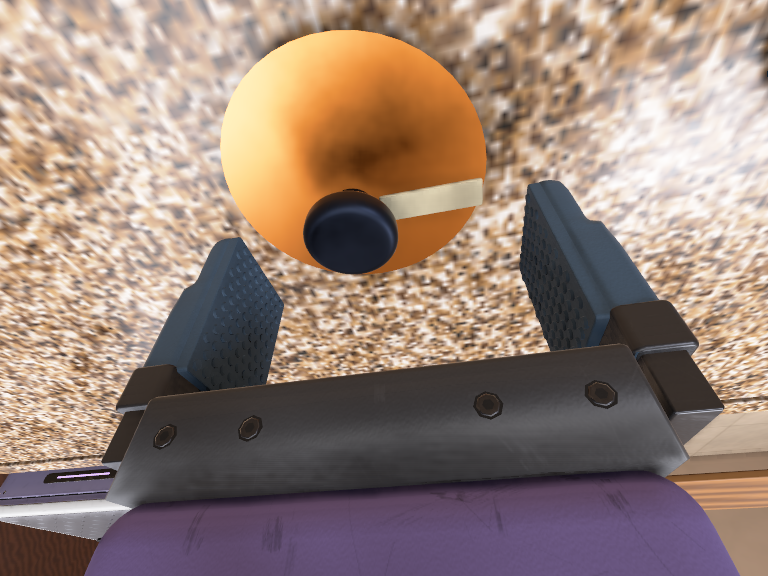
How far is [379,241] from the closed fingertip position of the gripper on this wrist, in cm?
0.6

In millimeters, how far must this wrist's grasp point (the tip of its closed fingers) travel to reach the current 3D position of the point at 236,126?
80

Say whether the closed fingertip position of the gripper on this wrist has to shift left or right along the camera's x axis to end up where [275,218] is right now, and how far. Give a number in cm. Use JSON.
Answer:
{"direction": "left", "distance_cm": 5.4}

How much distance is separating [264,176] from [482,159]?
0.314 feet

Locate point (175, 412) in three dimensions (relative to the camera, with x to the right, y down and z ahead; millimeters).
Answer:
(-42, 25, 72)

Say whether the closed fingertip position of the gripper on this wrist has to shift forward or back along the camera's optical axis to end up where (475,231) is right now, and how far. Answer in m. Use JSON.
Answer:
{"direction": "forward", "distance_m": 0.080}

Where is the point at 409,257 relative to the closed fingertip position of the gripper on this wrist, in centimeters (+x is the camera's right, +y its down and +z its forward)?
(1.3, -0.4, 6.5)

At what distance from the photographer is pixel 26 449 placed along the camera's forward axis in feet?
1.556

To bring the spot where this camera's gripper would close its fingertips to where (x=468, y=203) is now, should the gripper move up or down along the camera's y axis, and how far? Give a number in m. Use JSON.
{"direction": "up", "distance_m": 0.021}

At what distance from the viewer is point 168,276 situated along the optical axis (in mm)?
237

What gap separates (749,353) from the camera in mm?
311

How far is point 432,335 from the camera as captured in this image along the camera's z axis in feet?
0.946

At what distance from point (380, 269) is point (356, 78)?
0.098 m

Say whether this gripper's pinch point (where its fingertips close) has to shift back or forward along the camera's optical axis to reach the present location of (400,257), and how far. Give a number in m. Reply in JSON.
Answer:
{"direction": "forward", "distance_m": 0.065}

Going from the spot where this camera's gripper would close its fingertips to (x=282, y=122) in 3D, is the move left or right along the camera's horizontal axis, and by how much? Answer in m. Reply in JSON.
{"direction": "left", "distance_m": 0.041}

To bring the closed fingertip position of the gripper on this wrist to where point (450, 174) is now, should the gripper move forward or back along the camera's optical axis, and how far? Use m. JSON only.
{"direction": "forward", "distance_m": 0.029}

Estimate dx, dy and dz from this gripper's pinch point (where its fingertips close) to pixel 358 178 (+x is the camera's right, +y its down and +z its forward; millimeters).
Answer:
(-12, -36, 30)

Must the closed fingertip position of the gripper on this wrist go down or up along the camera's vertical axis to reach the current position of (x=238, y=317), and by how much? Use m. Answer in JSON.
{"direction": "down", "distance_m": 0.022}

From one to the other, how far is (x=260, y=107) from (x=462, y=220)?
0.102m

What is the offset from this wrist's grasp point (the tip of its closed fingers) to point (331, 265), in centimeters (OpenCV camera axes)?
(-2.2, 0.4, 1.1)
